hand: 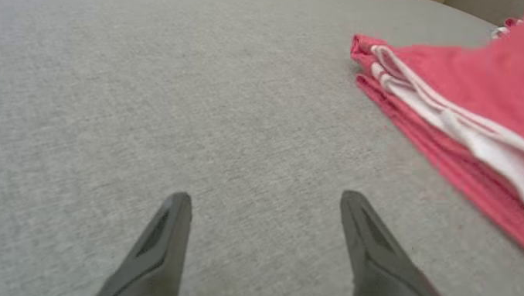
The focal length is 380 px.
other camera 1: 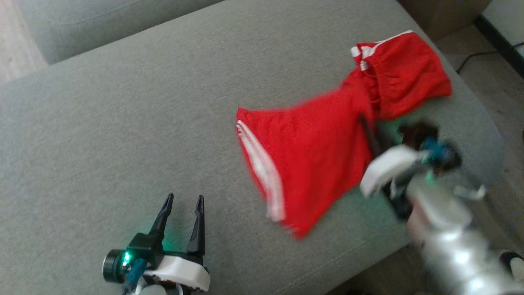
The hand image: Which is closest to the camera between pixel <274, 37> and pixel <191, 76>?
pixel <191, 76>
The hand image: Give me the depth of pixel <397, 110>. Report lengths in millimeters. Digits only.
204
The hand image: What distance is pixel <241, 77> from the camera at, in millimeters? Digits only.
200
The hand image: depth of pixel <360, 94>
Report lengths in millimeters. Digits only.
215
